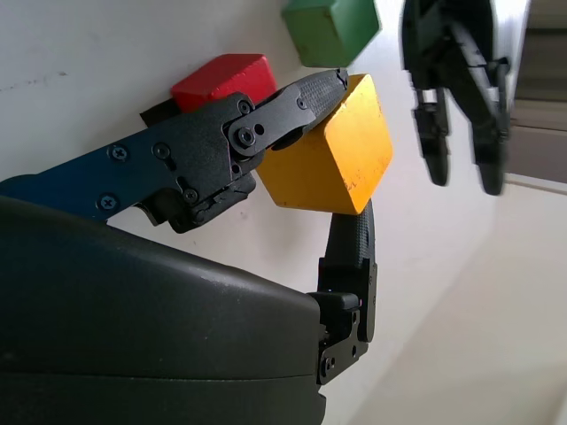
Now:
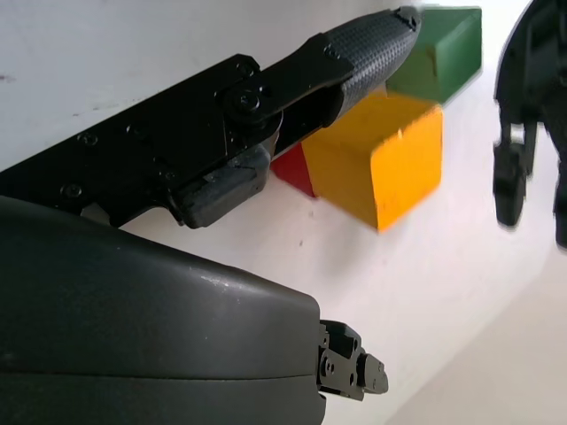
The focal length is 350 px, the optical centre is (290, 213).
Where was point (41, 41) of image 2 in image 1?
out of view
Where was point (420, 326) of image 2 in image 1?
[383, 292]
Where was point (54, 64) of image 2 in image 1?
out of view
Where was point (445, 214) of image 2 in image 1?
[385, 179]
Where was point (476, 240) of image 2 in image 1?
[421, 202]
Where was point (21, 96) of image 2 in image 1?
out of view
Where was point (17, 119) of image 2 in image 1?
out of view
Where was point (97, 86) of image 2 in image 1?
out of view
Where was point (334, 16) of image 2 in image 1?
out of view
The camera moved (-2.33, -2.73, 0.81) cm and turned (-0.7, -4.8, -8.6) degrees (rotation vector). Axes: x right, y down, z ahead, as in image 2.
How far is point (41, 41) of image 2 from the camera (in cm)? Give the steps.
Match in image 1: out of view, so can't triangulate
Estimated depth ≈ 13.6 cm
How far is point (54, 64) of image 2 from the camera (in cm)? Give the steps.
Match in image 1: out of view, so can't triangulate
Estimated depth ≈ 14.1 cm
